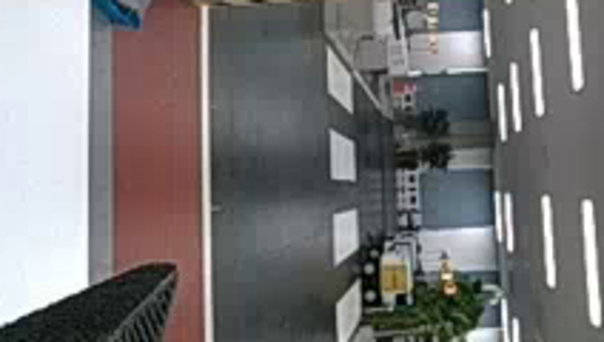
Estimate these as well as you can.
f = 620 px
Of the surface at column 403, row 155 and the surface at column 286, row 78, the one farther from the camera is the surface at column 403, row 155.
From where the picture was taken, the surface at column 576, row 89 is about 6.17 meters away.
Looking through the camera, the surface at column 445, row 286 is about 9.29 meters away.
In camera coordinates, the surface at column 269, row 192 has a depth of 4.46 meters.
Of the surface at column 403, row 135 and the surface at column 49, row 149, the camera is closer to the surface at column 49, row 149.
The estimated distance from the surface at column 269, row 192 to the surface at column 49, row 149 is 3.91 meters.
